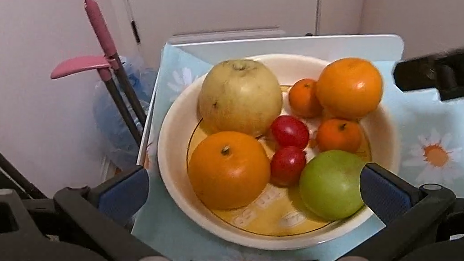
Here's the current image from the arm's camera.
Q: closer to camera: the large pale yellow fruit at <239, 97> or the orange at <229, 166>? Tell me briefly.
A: The orange is closer to the camera.
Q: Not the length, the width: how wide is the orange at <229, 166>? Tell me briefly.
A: Around 6.0 centimetres, I'd say.
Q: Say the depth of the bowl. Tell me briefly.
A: It's 24.8 centimetres away.
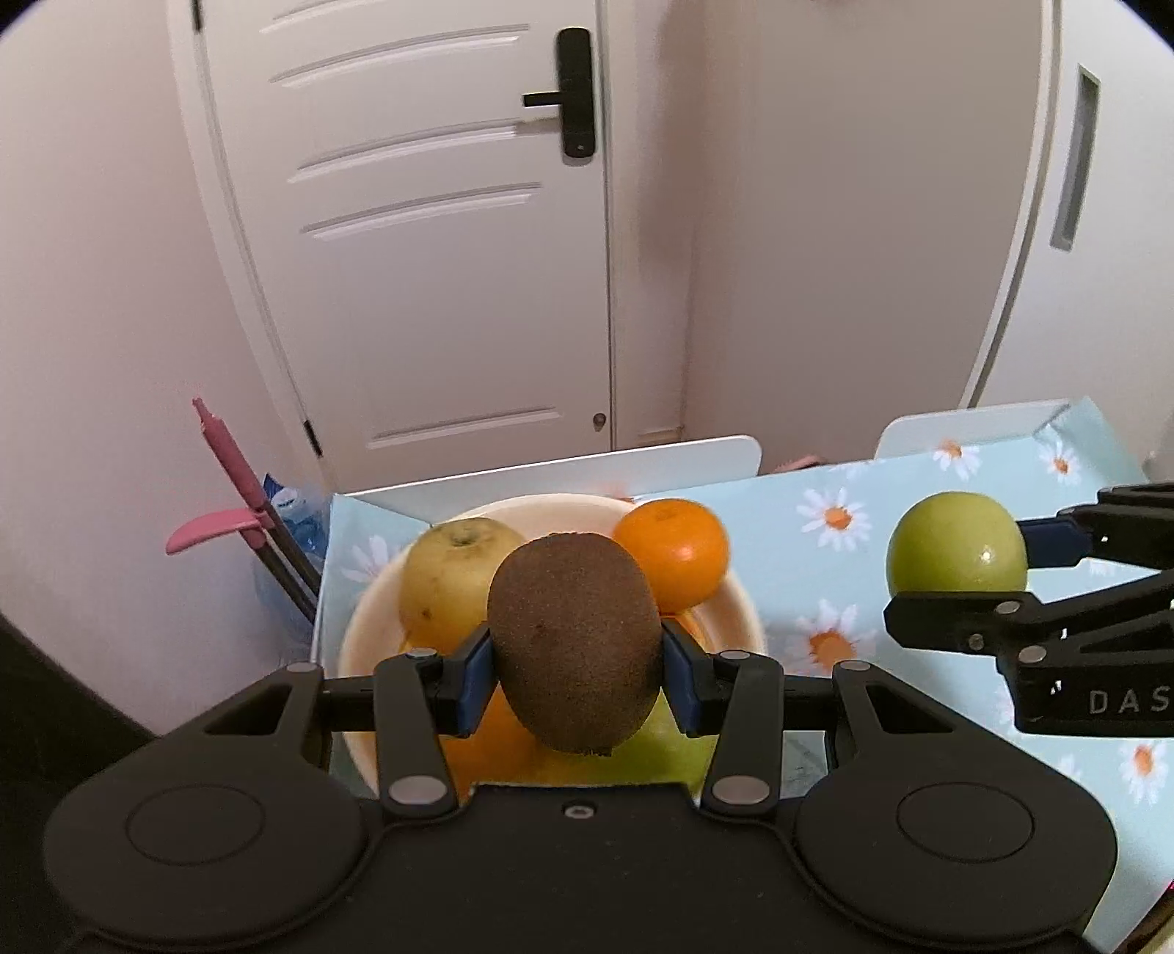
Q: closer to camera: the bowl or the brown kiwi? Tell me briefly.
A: The brown kiwi is closer to the camera.
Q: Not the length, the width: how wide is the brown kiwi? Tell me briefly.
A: Around 4.2 centimetres, I'd say.
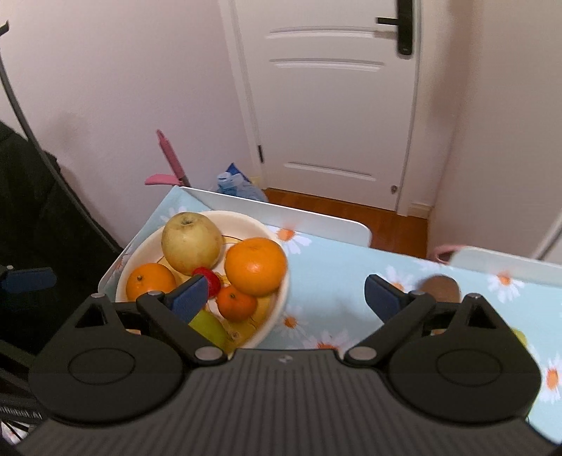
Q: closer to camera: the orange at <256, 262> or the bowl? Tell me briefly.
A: The orange is closer to the camera.
